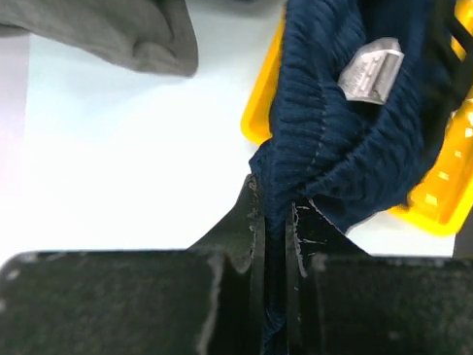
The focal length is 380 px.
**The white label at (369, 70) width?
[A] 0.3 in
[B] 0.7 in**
B

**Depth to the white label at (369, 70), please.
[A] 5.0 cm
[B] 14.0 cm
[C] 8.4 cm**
B

